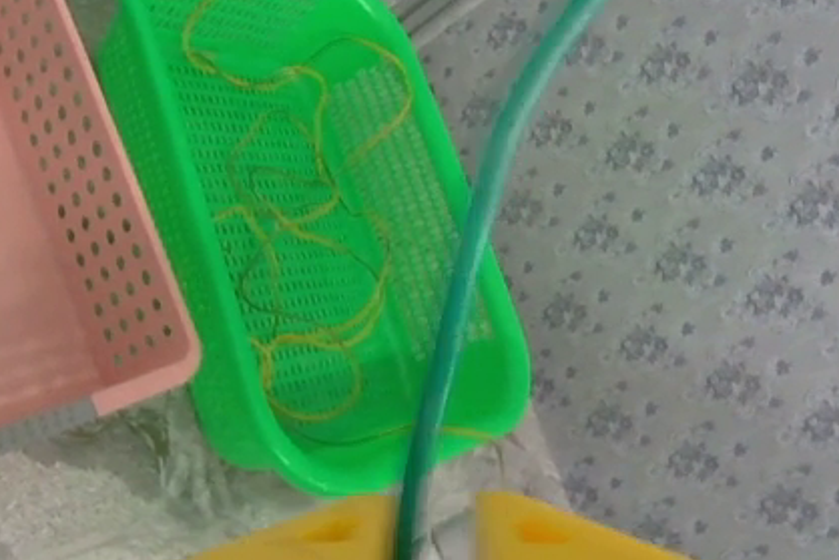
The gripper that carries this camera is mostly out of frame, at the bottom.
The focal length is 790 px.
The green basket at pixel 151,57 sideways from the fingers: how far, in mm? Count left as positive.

154

